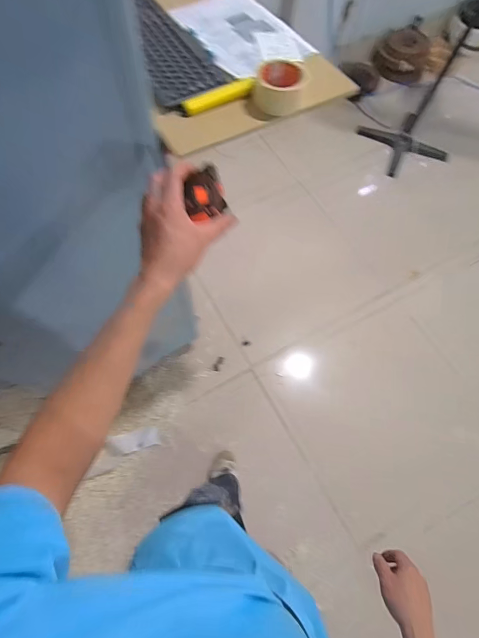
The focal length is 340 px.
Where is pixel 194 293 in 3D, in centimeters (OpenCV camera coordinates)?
(-19.7, -11.0, 149.6)

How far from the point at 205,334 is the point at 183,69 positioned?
1030mm

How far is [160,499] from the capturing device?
1.328 meters

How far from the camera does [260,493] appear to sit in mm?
1364

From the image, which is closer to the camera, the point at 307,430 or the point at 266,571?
the point at 266,571

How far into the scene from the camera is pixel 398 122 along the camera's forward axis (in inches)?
85.40

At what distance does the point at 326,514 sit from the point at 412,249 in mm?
1483

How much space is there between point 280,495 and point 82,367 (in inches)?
47.81

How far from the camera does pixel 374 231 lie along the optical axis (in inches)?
83.17

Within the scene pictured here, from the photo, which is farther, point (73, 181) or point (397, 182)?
point (397, 182)

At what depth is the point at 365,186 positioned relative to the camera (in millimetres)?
2072

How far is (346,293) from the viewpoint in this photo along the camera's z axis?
1.624 m

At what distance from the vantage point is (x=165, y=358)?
146.5cm

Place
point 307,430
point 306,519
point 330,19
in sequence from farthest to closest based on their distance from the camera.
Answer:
point 330,19, point 307,430, point 306,519

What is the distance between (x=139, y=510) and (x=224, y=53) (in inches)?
57.46

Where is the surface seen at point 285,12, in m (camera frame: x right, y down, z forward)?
(0.240, -1.599, 1.787)

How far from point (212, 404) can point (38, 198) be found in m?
1.087

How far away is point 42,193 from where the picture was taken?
597 mm

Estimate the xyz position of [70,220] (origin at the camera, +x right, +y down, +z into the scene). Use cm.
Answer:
(-31.9, -18.7, 64.7)

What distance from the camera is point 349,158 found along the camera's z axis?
6.829ft

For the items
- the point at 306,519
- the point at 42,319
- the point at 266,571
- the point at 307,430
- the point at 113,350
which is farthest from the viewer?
the point at 307,430

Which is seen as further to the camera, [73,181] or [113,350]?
[73,181]

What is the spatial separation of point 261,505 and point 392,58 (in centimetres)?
272.2
